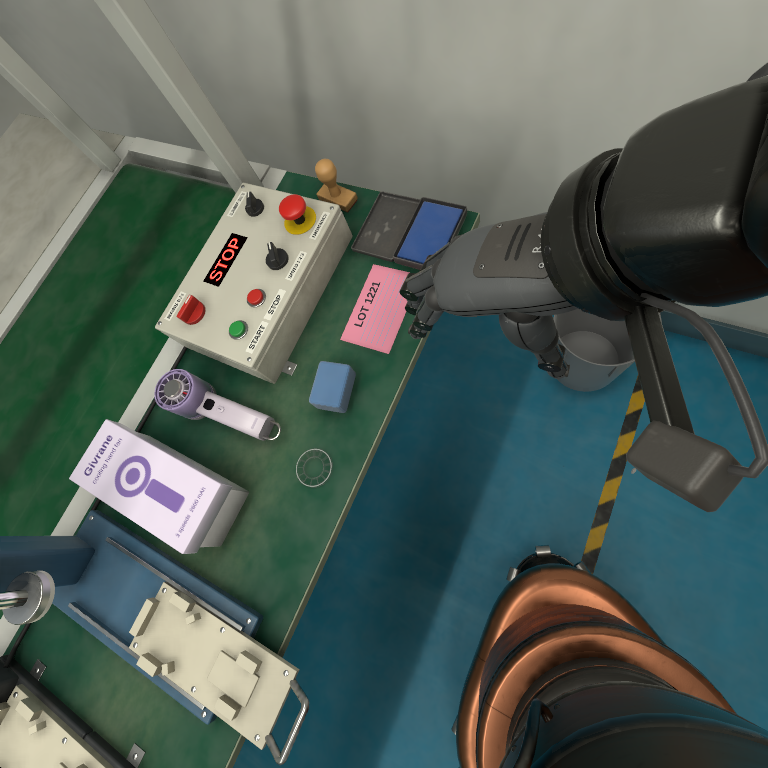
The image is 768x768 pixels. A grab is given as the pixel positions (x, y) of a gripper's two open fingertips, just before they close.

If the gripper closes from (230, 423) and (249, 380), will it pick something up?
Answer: No

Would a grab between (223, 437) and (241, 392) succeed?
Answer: Yes

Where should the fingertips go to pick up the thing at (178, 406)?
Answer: [[220, 431], [241, 396]]

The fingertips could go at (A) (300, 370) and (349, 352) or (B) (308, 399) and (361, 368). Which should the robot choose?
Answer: B

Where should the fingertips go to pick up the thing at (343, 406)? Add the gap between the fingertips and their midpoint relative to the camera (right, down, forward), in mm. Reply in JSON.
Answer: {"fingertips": [[309, 380], [366, 389]], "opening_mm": 83, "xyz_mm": [-63, 1, 586]}

